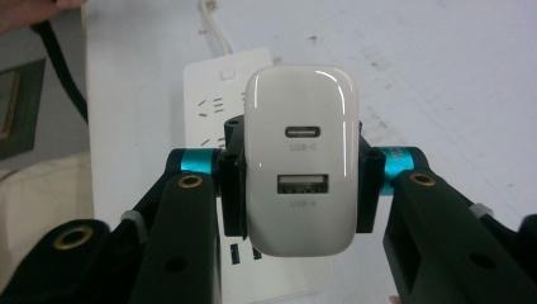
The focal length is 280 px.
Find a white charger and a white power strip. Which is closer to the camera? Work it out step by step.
White charger: at (300, 107), depth ≈ 8.7 cm
White power strip: at (261, 278), depth ≈ 16.5 cm
Depths: 8.7 < 16.5
Answer: white charger
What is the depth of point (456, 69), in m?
0.26
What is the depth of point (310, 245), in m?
0.09
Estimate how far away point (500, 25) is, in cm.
28.1
